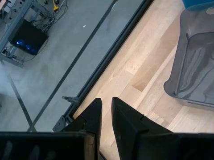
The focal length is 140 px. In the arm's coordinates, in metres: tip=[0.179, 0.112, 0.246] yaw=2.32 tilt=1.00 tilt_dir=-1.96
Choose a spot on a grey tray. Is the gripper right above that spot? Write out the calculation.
Grey tray: pixel (210, 66)
Going straight down, the gripper lands at: (165, 142)
Error right in the picture ≈ 0.124 m
Error up in the picture ≈ 0.138 m
Picture right, in the arm's axes = (cos(yaw), sin(yaw)) = (cos(2.32), sin(2.32)) = (-0.681, 0.732)
Picture up, in the arm's axes = (-sin(yaw), cos(yaw)) = (-0.732, -0.681)
Move = error right * picture right + error up * picture up = 0.124 * (-0.681, 0.732) + 0.138 * (-0.732, -0.681) = (-0.185, -0.003) m
New position = tip + move = (0.179, 0.112) + (-0.185, -0.003) = (-0.006, 0.109) m
Length of the move = sqrt((-0.185)^2 + (-0.003)^2) = 0.185 m
Lined up (within 0.02 m)? 0.185 >= 0.02, so no
